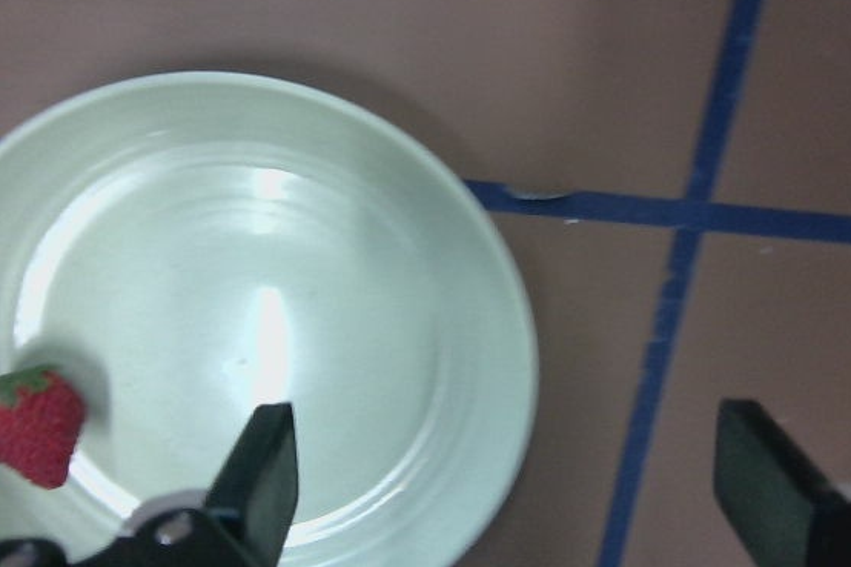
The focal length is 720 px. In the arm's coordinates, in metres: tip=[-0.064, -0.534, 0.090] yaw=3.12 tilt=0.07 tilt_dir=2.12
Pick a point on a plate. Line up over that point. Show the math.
Plate: at (220, 243)
Where the gripper would land: (485, 307)
Error right in the picture ≈ -0.084 m
Error up in the picture ≈ 0.020 m
Picture right, in the arm's axes = (cos(yaw), sin(yaw)) = (cos(3.12), sin(3.12)) = (-1.000, 0.022)
Picture up, in the arm's axes = (-sin(yaw), cos(yaw)) = (-0.022, -1.000)
Move = error right × picture right + error up × picture up = -0.084 × (-1.000, 0.022) + 0.020 × (-0.022, -1.000) = (0.084, -0.022) m
Goal = tip + move = (-0.064, -0.534) + (0.084, -0.022) = (0.020, -0.556) m
Length of the move = √(0.084² + (-0.022)²) = 0.087 m
Lined up to begin with (within 0.02 m)? 0.087 ≥ 0.02, so no
